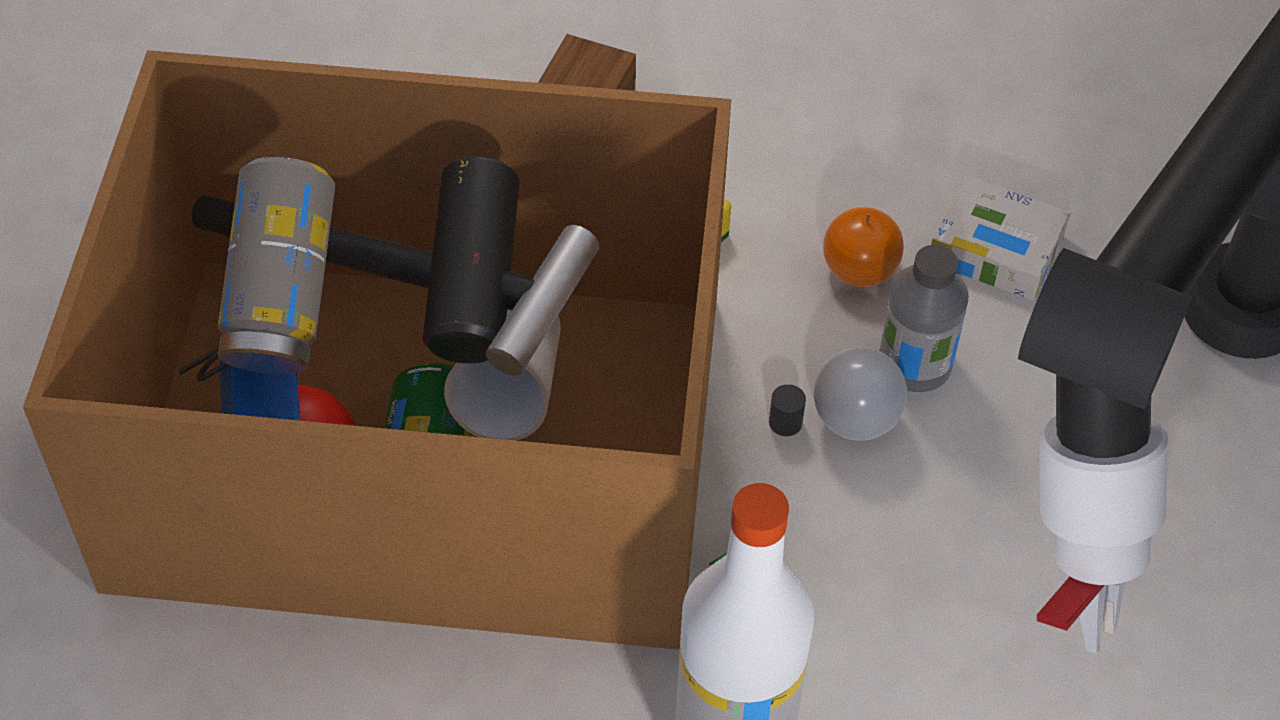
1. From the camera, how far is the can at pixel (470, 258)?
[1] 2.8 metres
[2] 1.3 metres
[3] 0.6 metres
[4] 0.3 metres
2
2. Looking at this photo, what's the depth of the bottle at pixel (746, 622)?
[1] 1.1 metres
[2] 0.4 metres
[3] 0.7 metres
1
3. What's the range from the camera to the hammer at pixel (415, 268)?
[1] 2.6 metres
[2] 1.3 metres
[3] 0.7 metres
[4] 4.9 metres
2
